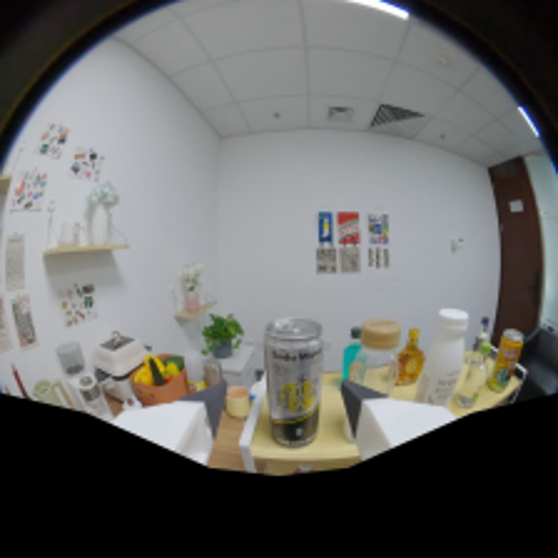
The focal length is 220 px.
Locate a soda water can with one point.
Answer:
(295, 382)

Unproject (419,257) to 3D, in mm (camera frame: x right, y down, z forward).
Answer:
(1394, -226, 1829)

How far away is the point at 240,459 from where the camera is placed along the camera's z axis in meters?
0.434

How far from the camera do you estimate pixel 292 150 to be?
1854 mm

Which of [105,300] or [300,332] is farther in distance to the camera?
[105,300]

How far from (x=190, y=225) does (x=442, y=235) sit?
7.826ft

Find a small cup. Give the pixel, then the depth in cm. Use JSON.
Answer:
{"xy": [237, 399], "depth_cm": 60.8}

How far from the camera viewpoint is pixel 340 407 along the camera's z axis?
262mm

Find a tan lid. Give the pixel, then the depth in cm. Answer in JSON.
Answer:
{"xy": [379, 332], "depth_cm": 16.9}

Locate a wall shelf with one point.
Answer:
[85,250]

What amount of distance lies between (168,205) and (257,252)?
98.8 cm

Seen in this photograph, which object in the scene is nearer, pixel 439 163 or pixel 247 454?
pixel 247 454

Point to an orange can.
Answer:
[506, 357]

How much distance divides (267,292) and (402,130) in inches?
87.52

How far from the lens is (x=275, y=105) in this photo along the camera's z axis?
1398mm

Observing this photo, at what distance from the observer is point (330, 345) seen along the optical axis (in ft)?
6.645

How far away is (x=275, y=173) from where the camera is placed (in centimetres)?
190.2

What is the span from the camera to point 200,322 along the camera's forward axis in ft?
5.430

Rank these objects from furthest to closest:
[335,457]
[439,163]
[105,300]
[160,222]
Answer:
1. [439,163]
2. [160,222]
3. [105,300]
4. [335,457]

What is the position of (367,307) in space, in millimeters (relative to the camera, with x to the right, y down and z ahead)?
(840, 258, 1947)

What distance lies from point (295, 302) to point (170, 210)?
133.7 cm

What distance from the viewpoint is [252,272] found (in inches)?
80.30

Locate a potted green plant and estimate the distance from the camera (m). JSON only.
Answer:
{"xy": [222, 335], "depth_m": 1.356}
